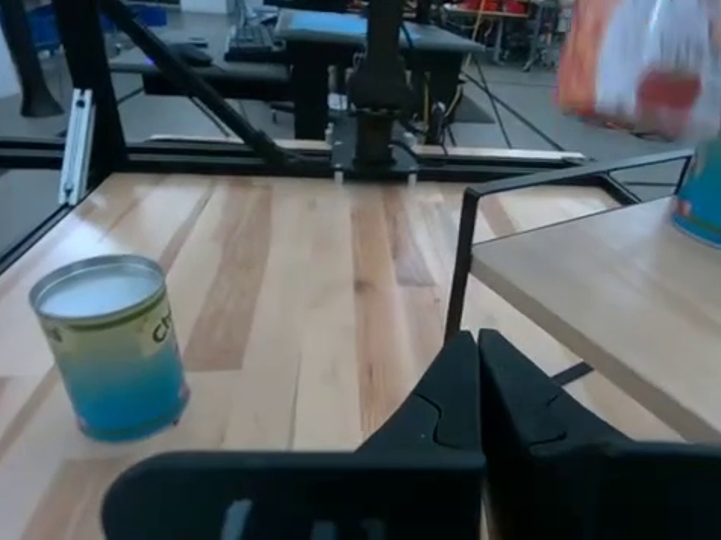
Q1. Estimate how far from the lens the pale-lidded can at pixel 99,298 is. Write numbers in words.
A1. twenty-seven centimetres

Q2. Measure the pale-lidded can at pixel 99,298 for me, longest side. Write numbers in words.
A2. eleven centimetres

